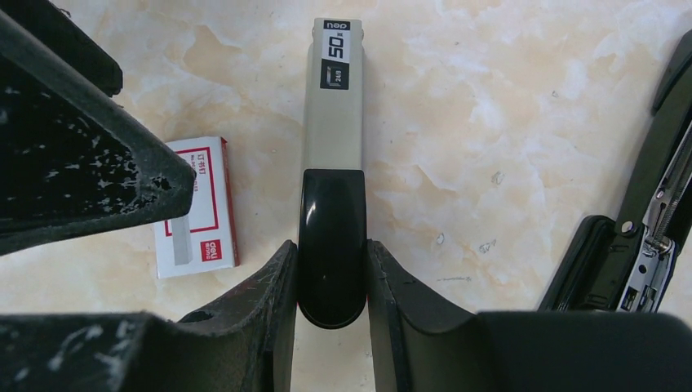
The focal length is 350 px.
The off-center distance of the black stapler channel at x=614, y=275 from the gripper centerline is 12.7 cm to the right.
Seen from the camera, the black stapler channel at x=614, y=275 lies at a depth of 16.0 cm.
